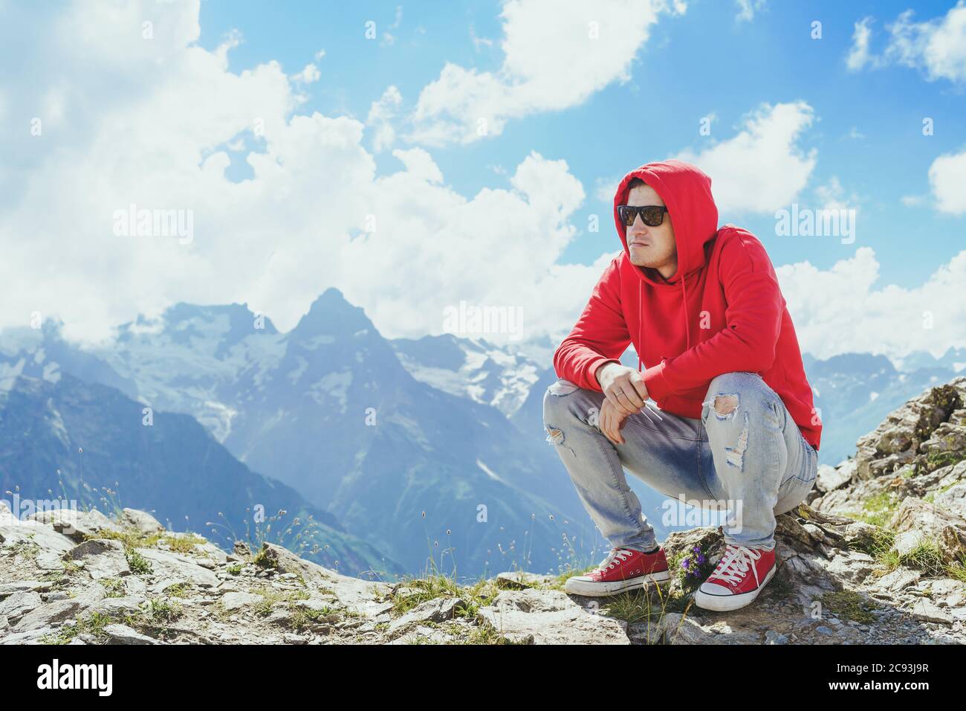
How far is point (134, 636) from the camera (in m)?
4.262
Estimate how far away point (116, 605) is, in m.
4.785
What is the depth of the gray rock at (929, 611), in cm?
445.3
